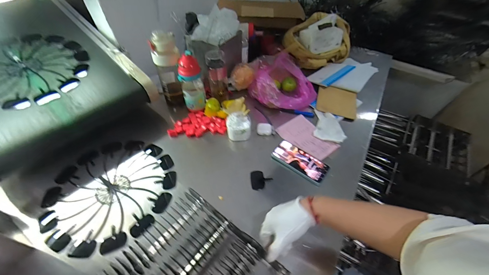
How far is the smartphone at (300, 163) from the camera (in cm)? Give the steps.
Opposite edges: (275, 148), (325, 177)
Real size across the view: about 17.0 cm
Size in the image = sqrt((325 - 275)^2 + (177 - 148)^2) = 58 px
Focal length: about 220 px
Distance from the camera = focal length * real size / size in the image = 220 * 17.0 / 58 = 64.5 cm
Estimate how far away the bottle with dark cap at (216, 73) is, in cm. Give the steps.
Opposite edges: (213, 49), (220, 102)
Real size across the view: about 18.8 cm
Size in the image = sqrt((220 - 213)^2 + (102 - 49)^2) = 53 px
Distance from the camera = focal length * real size / size in the image = 220 * 18.8 / 53 = 78.0 cm
